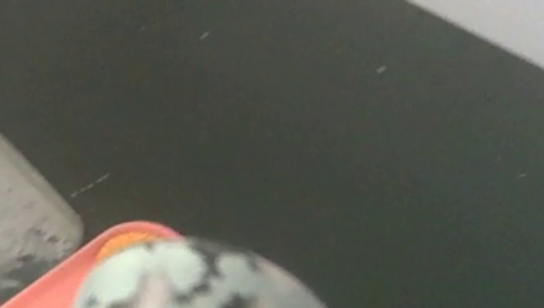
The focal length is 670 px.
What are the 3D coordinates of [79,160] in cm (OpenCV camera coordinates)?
(-13.8, 0.5, 47.1)

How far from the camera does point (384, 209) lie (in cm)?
48.7

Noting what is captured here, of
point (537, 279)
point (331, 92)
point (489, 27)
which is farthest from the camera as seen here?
point (489, 27)

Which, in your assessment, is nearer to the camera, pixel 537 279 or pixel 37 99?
pixel 537 279

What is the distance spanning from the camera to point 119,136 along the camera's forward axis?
494 millimetres

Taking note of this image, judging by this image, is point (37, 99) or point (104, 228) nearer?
point (104, 228)

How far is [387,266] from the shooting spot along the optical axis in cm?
45.5

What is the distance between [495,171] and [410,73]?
0.372ft

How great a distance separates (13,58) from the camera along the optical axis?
53.6cm

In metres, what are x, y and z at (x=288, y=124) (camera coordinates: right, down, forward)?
(0.010, -0.023, 0.531)

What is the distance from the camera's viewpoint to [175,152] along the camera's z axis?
493 mm

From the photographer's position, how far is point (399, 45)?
0.624m

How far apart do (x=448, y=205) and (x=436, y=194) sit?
0.037 ft

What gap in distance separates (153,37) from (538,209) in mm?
322

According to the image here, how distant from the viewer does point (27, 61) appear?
21.14 inches

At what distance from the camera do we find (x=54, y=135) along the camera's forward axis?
485 millimetres

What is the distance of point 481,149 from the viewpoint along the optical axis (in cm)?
54.6

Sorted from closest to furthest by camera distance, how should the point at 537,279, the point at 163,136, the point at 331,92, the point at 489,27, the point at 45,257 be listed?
the point at 45,257
the point at 537,279
the point at 163,136
the point at 331,92
the point at 489,27

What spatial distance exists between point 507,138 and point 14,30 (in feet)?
1.360

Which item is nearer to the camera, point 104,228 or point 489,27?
point 104,228

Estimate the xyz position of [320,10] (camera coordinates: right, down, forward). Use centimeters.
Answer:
(4.4, -13.7, 64.8)

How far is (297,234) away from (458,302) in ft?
0.333

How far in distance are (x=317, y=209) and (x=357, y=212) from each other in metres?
0.027
